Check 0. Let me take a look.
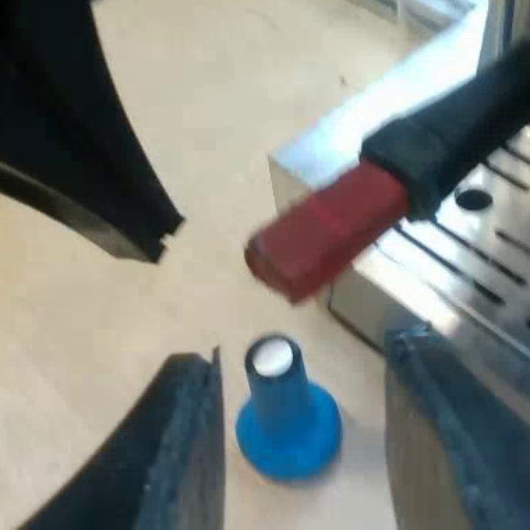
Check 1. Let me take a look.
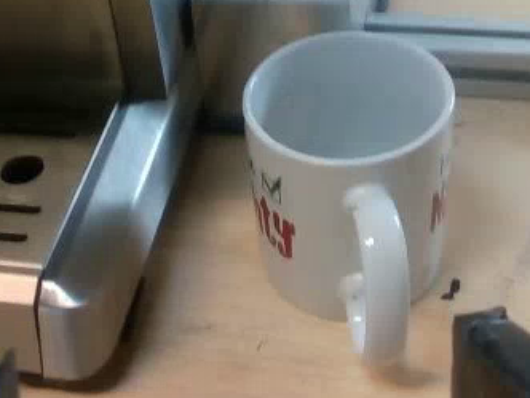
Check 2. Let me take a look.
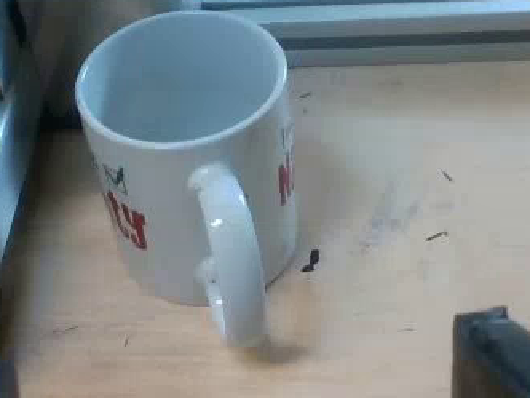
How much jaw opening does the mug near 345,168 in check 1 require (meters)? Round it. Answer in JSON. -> {"result_m": 0.08}
